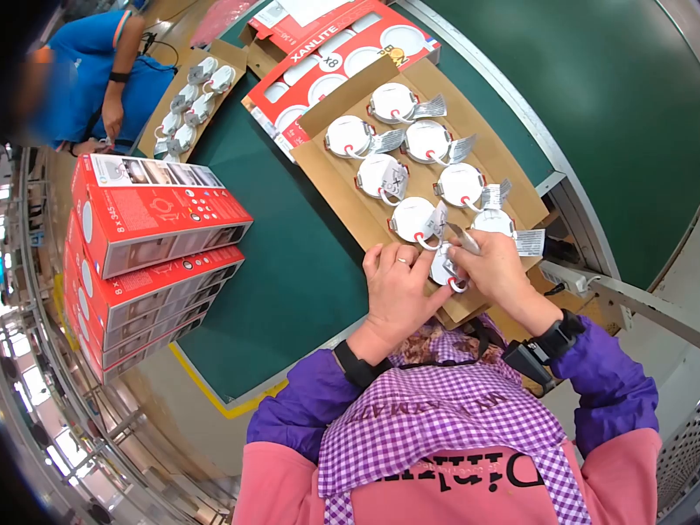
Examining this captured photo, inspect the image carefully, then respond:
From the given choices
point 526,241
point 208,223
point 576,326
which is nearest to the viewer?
point 576,326

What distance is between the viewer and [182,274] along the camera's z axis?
34.7 centimetres

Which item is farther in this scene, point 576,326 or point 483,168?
point 483,168

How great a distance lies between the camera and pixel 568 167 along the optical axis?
1.175 feet

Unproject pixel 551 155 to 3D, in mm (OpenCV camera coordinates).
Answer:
(361, -197, 359)

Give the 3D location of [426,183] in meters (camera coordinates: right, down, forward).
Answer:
(0.105, -0.110, 0.351)

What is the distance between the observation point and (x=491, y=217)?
0.324 m

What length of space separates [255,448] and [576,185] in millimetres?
643

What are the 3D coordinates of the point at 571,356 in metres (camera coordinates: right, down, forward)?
(0.235, 0.105, 0.204)

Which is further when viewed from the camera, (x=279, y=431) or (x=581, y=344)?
(x=279, y=431)

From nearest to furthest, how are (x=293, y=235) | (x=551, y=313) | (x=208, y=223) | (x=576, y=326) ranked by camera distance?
(x=576, y=326) < (x=551, y=313) < (x=208, y=223) < (x=293, y=235)

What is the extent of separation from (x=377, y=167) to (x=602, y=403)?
1.357 ft

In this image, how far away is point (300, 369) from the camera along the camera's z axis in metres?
0.335

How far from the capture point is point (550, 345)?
22.4 cm

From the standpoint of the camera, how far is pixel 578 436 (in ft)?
0.567

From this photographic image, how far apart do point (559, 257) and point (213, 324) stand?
98.5cm

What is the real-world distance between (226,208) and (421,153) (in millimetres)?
342

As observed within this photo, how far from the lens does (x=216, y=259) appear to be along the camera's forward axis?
439 mm

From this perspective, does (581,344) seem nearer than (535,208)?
Yes

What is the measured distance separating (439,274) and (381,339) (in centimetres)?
12.1

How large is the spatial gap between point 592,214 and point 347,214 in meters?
0.482

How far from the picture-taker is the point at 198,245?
0.379 metres

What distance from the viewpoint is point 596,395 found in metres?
0.186
